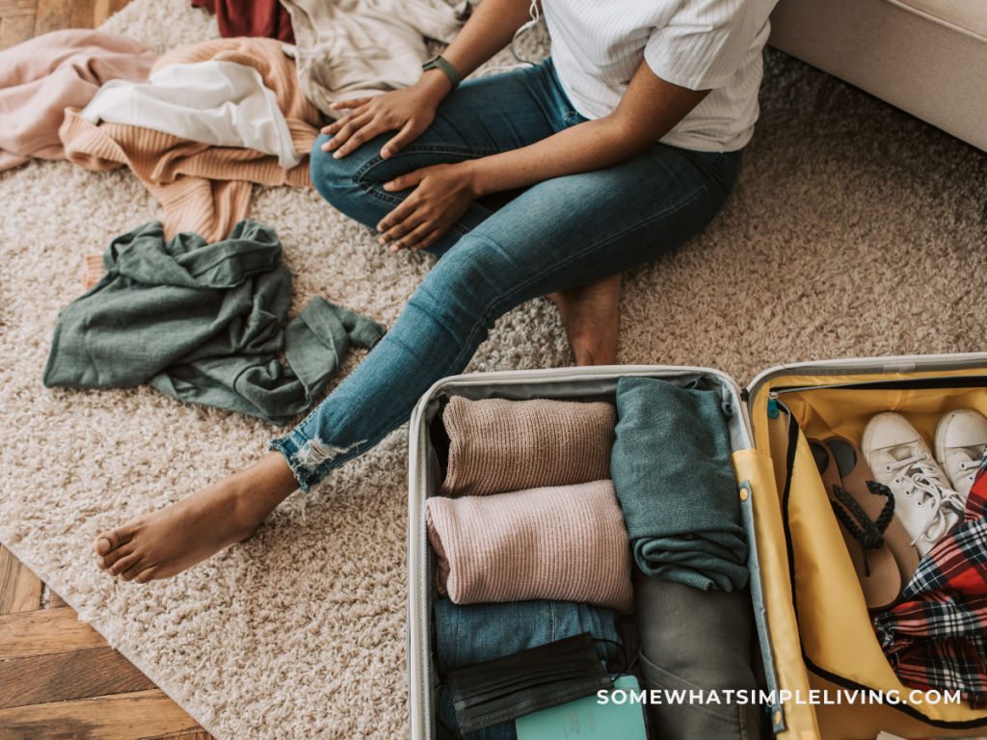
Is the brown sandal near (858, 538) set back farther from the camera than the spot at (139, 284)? nope
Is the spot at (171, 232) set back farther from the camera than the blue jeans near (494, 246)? yep
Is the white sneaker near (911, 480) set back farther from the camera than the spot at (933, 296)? nope
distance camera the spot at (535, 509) approximately 95.7 centimeters
